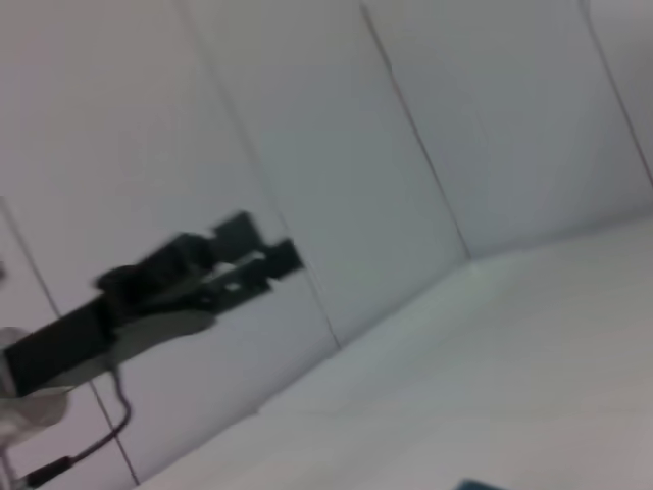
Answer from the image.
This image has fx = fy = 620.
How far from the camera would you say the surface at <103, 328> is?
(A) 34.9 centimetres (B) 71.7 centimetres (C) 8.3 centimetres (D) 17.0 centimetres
A
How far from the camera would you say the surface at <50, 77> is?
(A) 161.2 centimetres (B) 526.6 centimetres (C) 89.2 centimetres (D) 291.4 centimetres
C
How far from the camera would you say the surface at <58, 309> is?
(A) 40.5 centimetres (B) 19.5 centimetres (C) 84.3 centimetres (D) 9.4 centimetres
C
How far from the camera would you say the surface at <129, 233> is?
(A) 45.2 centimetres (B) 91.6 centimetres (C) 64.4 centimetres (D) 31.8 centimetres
B
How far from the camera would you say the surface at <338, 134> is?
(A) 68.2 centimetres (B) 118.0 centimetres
B
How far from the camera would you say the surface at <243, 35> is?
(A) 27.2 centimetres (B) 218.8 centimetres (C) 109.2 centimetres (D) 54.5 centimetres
C
